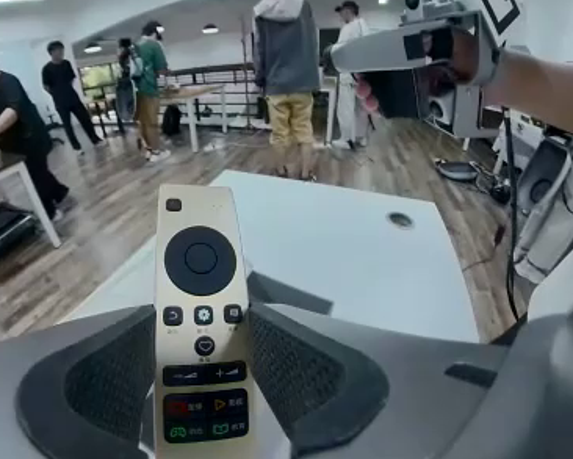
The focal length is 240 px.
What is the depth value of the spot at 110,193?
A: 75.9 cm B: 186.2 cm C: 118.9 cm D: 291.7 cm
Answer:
B
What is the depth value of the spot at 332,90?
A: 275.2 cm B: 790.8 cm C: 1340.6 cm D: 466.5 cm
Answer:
A
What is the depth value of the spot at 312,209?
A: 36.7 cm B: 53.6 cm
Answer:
B
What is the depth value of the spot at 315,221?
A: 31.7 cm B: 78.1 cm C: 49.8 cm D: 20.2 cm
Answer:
C
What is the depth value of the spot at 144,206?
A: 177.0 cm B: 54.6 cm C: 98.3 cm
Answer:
A
